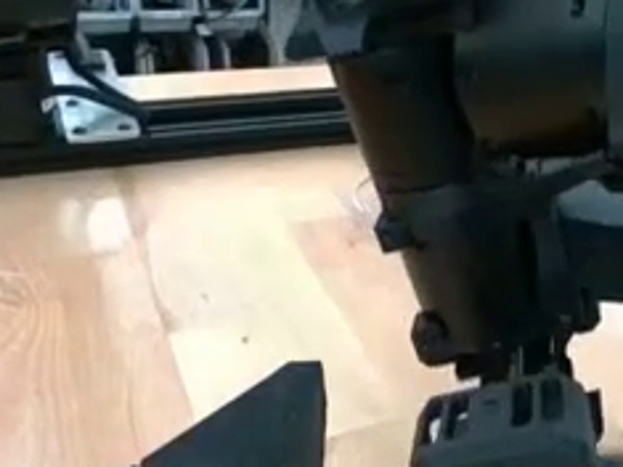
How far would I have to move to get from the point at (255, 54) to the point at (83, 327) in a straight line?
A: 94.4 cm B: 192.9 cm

B

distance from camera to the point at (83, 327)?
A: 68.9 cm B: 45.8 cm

B

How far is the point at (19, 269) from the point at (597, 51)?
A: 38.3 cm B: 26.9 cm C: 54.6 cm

A

